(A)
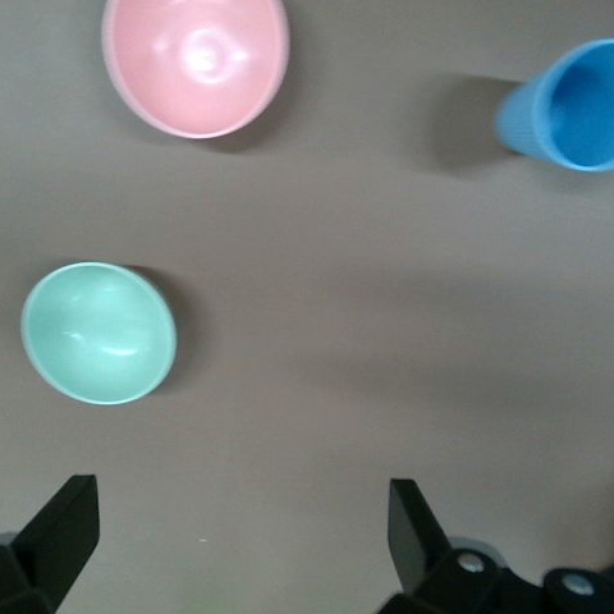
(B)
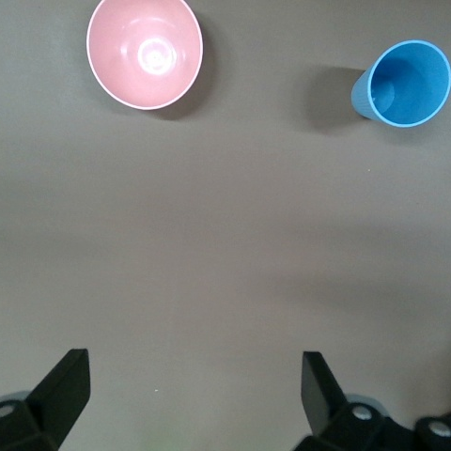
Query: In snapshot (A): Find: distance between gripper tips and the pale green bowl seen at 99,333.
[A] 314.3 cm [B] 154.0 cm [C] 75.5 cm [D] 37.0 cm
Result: D
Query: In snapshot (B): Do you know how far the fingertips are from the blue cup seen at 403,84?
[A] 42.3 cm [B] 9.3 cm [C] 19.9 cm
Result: A
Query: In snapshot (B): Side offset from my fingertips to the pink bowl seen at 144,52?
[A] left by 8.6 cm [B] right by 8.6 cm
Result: A
